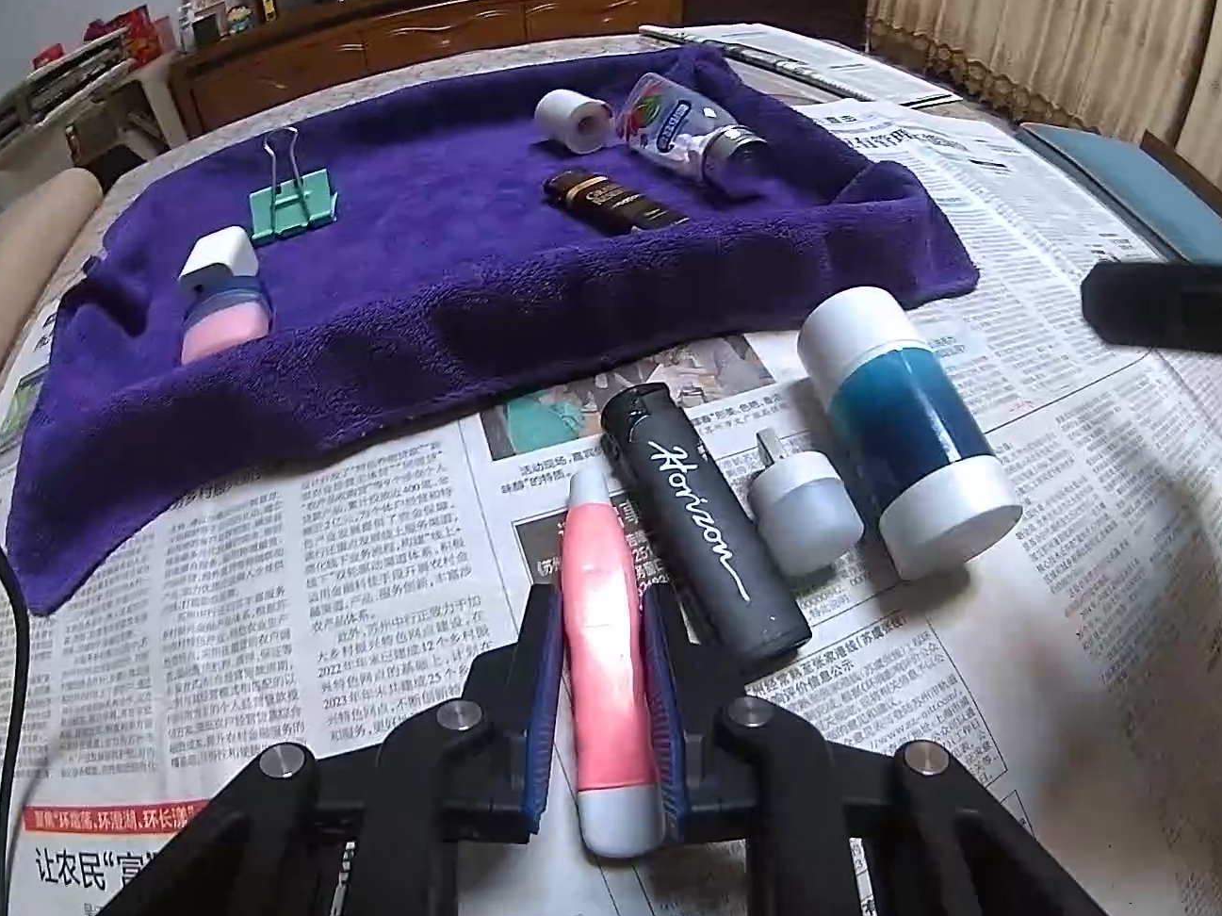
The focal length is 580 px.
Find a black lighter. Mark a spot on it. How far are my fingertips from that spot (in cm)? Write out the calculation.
Where the fingertips would meet: at (598, 609), depth ≈ 13.1 cm
Black lighter: at (704, 529), depth ≈ 13.0 cm
Ahead = object depth - fingertip depth = 13.0 - 13.1 = -0.1 cm
Right of the fingertips ≈ 2.4 cm
Down from the fingertips ≈ -1.9 cm
Total distance = sqrt(ahead^2 + right^2 + down^2) = sqrt((-0.1)^2 + 2.4^2 + (-1.9)^2) = 3.1 cm
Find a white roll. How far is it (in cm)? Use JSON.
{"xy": [577, 119], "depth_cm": 24.5}
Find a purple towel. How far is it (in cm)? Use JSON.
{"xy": [440, 302], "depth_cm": 14.3}
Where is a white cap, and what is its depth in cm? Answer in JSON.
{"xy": [622, 824], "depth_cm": 9.4}
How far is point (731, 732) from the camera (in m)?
0.074
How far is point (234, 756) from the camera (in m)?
0.104
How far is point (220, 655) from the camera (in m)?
0.120
